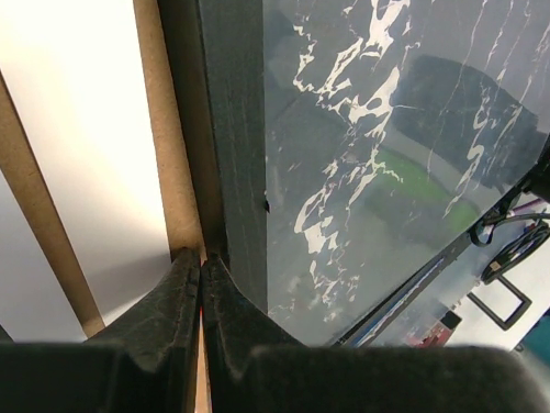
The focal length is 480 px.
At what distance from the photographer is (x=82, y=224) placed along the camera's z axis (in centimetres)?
10.2

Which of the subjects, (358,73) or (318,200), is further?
(318,200)

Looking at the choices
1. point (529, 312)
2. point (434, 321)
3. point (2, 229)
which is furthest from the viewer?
point (529, 312)

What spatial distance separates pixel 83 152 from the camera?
0.090 metres

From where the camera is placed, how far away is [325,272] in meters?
0.259

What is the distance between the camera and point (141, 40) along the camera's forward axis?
0.085 metres

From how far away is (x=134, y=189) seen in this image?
107 mm

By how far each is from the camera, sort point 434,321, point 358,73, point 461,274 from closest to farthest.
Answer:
point 358,73 < point 461,274 < point 434,321

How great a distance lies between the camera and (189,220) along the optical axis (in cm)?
13.1

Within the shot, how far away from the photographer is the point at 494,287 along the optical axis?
2345 mm

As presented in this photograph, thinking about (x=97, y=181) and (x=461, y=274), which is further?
(x=461, y=274)

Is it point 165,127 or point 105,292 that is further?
point 105,292

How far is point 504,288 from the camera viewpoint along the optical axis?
91.53 inches

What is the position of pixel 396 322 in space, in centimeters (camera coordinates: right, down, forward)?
(12.9, 12.5, 53.5)

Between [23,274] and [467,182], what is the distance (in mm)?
335

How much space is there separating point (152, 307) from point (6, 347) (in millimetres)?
63

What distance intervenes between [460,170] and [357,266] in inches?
4.00

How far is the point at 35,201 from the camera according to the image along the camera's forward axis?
0.089 meters

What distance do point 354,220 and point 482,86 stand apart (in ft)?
0.321

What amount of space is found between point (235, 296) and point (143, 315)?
0.022m

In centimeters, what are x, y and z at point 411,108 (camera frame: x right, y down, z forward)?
(5.6, -4.2, 20.9)

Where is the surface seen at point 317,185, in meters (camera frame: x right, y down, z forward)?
(0.016, -0.008, 0.188)

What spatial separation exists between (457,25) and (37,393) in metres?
0.202
